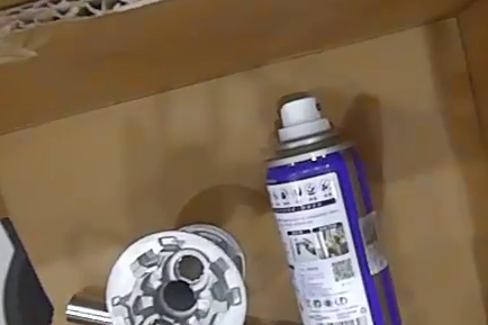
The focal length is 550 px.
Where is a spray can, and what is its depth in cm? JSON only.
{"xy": [318, 188], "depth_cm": 22.1}
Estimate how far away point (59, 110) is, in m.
0.239
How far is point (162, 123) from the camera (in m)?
0.265
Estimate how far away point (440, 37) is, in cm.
25.7
